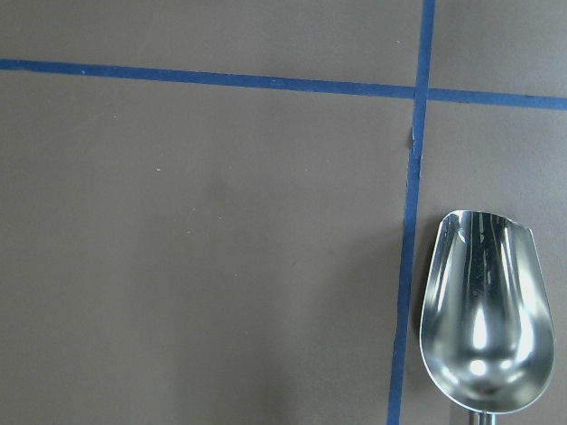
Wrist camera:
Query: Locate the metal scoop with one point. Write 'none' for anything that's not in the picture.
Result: <487, 309>
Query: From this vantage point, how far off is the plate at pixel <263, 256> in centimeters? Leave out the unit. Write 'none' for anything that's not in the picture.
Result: none
